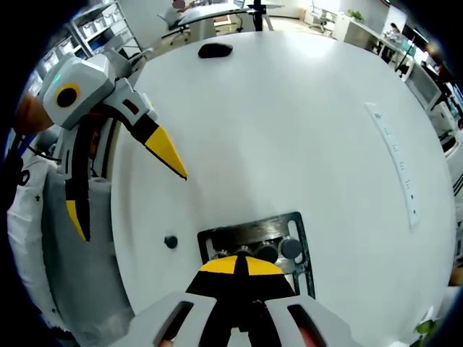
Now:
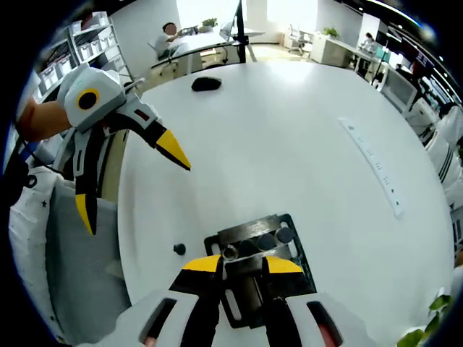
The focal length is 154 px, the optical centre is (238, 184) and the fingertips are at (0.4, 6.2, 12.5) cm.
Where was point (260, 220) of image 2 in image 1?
[264, 221]
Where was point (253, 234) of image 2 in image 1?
[253, 239]
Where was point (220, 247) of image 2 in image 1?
[215, 245]
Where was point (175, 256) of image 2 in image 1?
[168, 250]
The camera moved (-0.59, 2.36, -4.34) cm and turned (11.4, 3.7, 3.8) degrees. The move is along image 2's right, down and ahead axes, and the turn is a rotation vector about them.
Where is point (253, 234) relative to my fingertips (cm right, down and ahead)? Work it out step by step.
Same point in image 1: (253, 239)
Lens distortion: small
Without the rotation = (253, 239) rotated by (-11.4, -3.7, -3.8) degrees = (249, 275)
Parallax in y = 275 - 234 = 41 px
Pixels from centre = 275 - 184 = 91 px
Depth = (focal length * move down - pixels from centre * move ahead) / parallax = (154 * 2.36 - 91 * (-4.34)) / 41 = (363.44 - (-394.94)) / 41 = 758.38 / 41 = 18.5 cm
Right of the camera ≈ 1.9 cm
Down from the camera ≈ 6.3 cm
Offset = (right, down, depth) - fingertips = (1.9, 6.3, 18.5) - (0.4, 6.2, 12.5) = (1.5, 0.1, 6.0) cm
Between the fingers? no
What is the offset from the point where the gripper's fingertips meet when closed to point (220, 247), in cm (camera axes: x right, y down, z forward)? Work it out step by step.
Same point in image 1: (215, 245)
Lens distortion: small
Without the rotation = (215, 245) rotated by (-11.4, -3.7, -3.8) degrees = (207, 287)
Parallax in y = 287 - 247 = 40 px
Pixels from centre = 287 - 184 = 103 px
Depth = (focal length * move down - pixels from centre * move ahead) / parallax = (154 * 2.36 - 103 * (-4.34)) / 40 = (363.44 - (-447.02)) / 40 = 810.46 / 40 = 20.3 cm
Right of the camera ≈ -2.6 cm
Down from the camera ≈ 8.8 cm
Offset = (right, down, depth) - fingertips = (-2.6, 8.8, 20.3) - (0.4, 6.2, 12.5) = (-3.0, 2.6, 7.8) cm
Between the fingers? no
